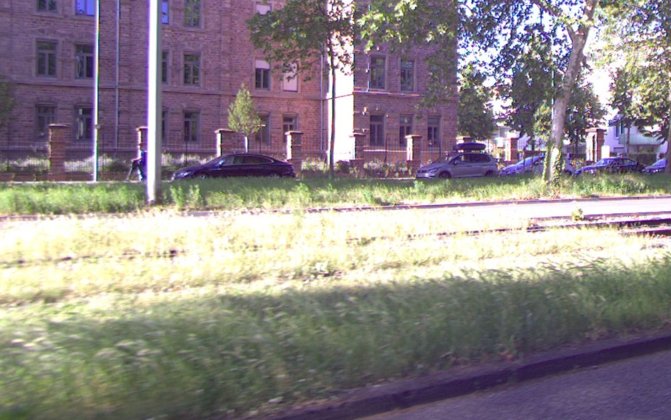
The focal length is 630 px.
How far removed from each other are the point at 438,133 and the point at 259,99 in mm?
13044

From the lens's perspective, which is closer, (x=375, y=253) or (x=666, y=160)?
(x=375, y=253)

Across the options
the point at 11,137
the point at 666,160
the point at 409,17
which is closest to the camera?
the point at 409,17

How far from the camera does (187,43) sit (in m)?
43.4

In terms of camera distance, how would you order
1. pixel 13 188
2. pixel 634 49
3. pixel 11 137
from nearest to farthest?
pixel 13 188 < pixel 634 49 < pixel 11 137

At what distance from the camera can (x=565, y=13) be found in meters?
21.7

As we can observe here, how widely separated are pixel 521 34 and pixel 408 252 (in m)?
20.7

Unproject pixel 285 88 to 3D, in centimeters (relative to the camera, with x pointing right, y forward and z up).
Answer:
(-358, 4616, 852)

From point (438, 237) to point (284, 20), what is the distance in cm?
1807

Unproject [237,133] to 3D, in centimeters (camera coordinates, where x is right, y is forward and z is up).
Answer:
(-673, 4526, 518)

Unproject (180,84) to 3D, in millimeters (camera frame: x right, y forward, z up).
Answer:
(-10175, 43435, 8156)

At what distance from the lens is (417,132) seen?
38.5 meters

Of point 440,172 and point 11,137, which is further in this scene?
point 11,137

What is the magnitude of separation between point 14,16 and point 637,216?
3836cm

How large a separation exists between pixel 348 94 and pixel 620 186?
73.9 feet

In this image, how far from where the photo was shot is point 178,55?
4322 centimetres

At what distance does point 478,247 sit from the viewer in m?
8.64

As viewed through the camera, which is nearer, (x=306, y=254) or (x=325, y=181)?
(x=306, y=254)

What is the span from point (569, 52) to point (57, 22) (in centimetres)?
3188

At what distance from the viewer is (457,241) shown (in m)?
8.74

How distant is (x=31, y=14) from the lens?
39947 millimetres

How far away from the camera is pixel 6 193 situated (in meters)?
16.7

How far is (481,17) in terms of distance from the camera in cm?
2535
